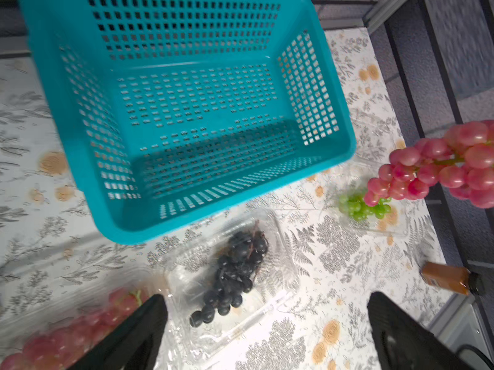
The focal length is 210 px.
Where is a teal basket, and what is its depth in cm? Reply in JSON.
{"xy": [194, 94], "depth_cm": 34.2}
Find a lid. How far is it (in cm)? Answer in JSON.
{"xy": [474, 280], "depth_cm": 42.7}
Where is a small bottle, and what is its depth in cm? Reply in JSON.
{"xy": [451, 278], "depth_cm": 45.7}
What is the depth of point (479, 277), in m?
0.432
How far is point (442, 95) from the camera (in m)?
0.509
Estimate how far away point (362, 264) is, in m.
0.445
